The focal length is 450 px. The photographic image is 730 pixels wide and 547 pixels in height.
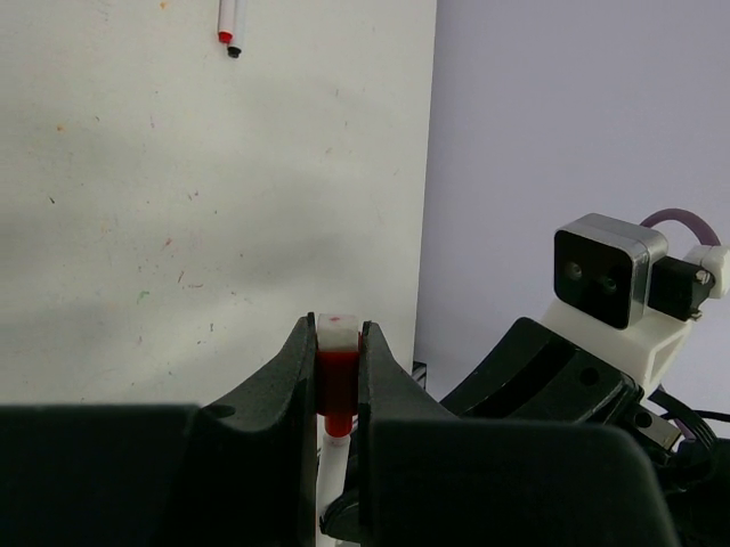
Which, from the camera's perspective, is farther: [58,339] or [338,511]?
[58,339]

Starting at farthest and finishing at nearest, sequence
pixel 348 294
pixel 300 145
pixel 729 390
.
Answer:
pixel 729 390 > pixel 348 294 > pixel 300 145

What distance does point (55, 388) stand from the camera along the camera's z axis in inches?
9.79

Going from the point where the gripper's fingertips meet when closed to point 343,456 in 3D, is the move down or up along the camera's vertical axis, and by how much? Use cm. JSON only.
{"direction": "down", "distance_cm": 4.1}

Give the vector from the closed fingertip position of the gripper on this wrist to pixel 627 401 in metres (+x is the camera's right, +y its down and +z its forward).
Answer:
(0.108, 0.031, 0.022)

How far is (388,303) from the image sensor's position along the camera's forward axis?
2.160 ft

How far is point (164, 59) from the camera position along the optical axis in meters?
0.286

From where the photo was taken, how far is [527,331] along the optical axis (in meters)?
0.201

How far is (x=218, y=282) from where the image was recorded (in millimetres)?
352

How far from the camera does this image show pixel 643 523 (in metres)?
0.029

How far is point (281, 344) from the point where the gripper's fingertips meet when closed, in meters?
0.298

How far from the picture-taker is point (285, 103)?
1.312 ft

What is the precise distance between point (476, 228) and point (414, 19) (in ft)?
1.107

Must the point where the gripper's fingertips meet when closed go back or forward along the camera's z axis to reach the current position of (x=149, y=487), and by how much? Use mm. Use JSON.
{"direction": "back", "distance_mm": 115}

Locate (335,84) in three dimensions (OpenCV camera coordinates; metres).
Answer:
(-0.029, -0.202, 0.469)

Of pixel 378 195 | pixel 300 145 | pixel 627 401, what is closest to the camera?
pixel 627 401

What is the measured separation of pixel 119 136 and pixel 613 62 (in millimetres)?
685

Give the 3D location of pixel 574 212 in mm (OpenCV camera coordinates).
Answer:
(331, -100, 696)

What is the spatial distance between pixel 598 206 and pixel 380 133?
36.3cm

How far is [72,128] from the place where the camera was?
0.791ft

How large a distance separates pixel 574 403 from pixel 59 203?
271 millimetres

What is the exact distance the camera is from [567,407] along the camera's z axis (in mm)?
170

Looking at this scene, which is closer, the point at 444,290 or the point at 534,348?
the point at 534,348

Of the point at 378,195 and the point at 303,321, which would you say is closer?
the point at 303,321

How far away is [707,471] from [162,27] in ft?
1.266

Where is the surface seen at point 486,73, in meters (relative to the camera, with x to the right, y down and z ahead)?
(0.204, -0.337, 0.735)

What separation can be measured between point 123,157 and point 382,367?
0.244 meters
